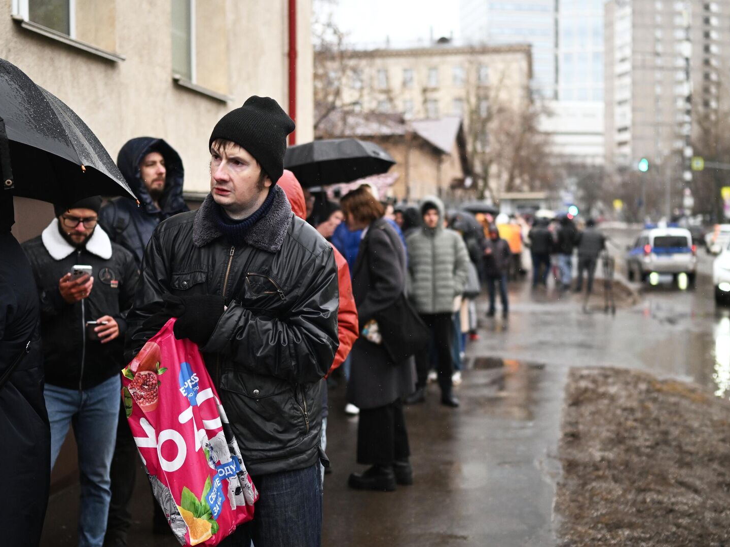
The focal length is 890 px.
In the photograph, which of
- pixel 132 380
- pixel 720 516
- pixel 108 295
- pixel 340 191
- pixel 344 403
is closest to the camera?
pixel 132 380

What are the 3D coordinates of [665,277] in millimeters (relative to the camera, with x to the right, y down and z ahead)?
(10271, 130, 30072)

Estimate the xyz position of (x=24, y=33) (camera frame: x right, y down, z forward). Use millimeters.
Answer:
(-2382, -1681, 6304)

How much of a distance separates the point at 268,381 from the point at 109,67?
17.9 feet

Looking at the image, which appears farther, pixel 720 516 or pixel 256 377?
pixel 720 516

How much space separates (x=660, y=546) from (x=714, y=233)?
49700 mm

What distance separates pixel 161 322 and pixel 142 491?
356cm

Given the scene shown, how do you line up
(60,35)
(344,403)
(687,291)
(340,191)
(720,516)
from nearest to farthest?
(720,516), (60,35), (344,403), (340,191), (687,291)

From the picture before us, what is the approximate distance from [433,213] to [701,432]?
3.18 m

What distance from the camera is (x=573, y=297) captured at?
21.4m

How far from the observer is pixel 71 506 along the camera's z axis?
555cm

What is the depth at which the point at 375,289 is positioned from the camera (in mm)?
6079

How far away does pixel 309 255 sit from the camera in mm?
2949

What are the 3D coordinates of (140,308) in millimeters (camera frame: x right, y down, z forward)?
(-732, 115, 2922)

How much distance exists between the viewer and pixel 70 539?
4.98 m

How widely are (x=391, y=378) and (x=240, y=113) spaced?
11.2ft

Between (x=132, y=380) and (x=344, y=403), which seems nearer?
(x=132, y=380)

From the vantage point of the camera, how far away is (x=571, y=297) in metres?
21.4

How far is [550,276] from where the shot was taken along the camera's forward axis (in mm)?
28150

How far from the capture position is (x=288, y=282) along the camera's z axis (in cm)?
290

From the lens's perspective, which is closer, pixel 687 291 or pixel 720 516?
pixel 720 516

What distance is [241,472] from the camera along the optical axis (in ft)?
9.14

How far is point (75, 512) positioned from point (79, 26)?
4116mm
